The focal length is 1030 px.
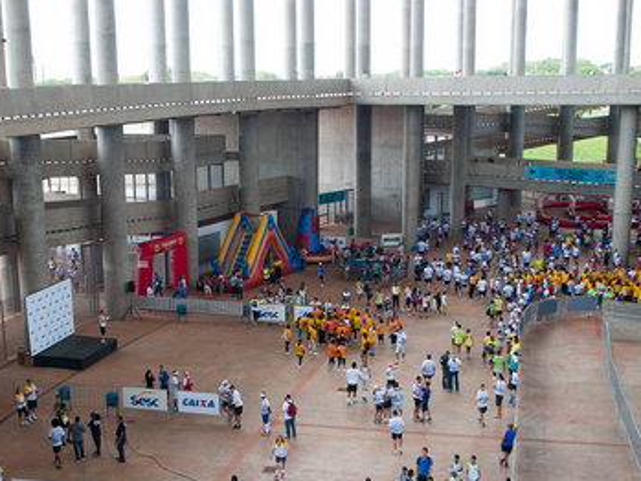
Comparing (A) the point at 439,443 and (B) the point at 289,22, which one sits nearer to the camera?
(A) the point at 439,443

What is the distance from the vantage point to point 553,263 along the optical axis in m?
50.3

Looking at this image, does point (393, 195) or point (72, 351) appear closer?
point (72, 351)

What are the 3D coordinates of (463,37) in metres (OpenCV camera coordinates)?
(9.33, -13.25, 70.57)

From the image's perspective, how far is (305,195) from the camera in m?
56.4

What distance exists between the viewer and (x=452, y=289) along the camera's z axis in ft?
151

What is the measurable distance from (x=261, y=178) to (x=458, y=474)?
115 ft

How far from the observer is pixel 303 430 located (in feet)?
89.3

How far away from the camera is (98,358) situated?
3497cm

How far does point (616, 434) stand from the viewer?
90.0 ft

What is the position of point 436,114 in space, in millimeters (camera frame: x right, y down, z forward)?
(8094, -8797, 75106)

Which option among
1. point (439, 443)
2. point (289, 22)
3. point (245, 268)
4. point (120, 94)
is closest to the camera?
point (439, 443)

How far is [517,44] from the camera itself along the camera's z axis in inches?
2703

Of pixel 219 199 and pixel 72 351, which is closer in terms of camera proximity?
pixel 72 351

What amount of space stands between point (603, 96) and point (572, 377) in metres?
20.5

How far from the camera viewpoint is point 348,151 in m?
67.0

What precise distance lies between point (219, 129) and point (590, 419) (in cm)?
3700

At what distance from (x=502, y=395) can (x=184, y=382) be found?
9.50 metres

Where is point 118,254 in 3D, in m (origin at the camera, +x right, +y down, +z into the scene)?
(-8.20, 0.55, 41.23)

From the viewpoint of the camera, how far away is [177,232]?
1826 inches

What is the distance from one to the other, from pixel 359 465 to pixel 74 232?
19540 mm

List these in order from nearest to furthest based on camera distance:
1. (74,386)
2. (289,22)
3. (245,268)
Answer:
(74,386) < (245,268) < (289,22)

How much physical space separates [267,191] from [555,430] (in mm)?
29266
